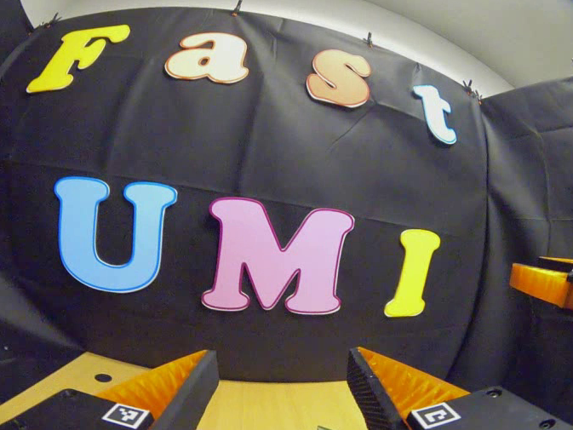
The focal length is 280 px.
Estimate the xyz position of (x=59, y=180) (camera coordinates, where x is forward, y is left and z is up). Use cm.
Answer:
(54.0, 61.0, 11.3)

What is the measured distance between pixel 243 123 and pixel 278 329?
61.5 cm

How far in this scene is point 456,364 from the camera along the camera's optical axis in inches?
29.84

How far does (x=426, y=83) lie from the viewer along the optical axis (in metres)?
0.80

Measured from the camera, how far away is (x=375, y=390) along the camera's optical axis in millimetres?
85

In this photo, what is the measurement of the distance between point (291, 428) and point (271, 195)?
656 millimetres

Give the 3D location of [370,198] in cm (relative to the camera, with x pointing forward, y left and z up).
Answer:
(71.4, -22.9, 5.1)

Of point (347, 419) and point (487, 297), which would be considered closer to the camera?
point (347, 419)

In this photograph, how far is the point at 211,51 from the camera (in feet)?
2.16

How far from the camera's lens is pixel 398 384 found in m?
0.09

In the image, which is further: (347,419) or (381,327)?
(381,327)

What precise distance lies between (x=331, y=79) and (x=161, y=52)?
0.53 m

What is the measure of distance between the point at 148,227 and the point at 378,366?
61.7 cm

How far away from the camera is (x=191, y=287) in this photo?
62.1cm

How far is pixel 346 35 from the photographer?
0.74 meters

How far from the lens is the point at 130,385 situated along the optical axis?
8.2cm

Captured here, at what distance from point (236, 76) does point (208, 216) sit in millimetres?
451

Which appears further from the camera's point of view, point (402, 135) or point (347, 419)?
point (402, 135)

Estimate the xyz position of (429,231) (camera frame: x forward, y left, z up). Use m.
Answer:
(0.747, -0.435, -0.052)

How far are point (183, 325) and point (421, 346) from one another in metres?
0.75

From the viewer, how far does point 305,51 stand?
2.328 ft
